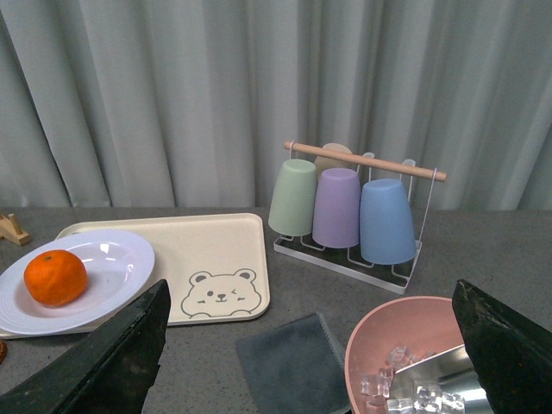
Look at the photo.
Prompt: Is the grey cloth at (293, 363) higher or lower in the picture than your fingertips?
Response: Lower.

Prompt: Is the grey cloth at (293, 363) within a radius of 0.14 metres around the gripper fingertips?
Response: No.

